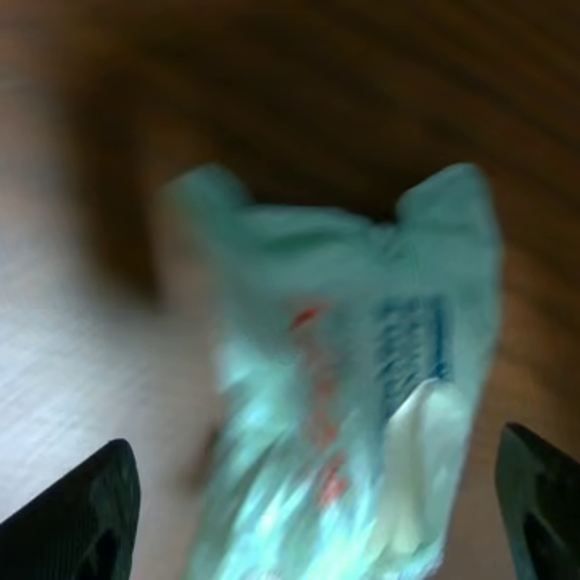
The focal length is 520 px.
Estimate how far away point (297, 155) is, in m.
0.12
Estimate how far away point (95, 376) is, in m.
0.13
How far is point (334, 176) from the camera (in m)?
0.13
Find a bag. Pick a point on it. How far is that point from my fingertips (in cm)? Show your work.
Where the fingertips would meet: at (301, 479), depth ~ 9.5 cm
Bag: at (363, 308), depth ~ 12.9 cm
Forward = object depth - fingertip depth = 12.9 - 9.5 = 3.4 cm
Right of the fingertips ~ 1.5 cm
Down from the fingertips ~ -3.0 cm
Distance = sqrt(forward**2 + right**2 + down**2) = sqrt(3.4**2 + 1.5**2 + (-3.0)**2) = 4.8 cm
